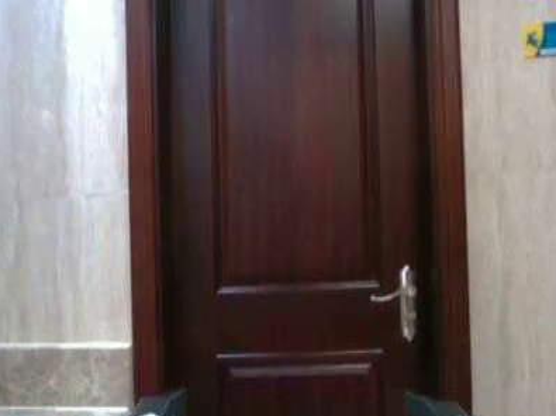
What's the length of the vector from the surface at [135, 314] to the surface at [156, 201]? About 21.4 centimetres.
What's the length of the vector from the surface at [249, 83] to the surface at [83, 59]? About 43.0 centimetres.
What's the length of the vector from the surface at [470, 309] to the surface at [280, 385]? About 49.7 centimetres.
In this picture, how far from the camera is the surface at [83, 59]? Estimated at 119.8 centimetres.
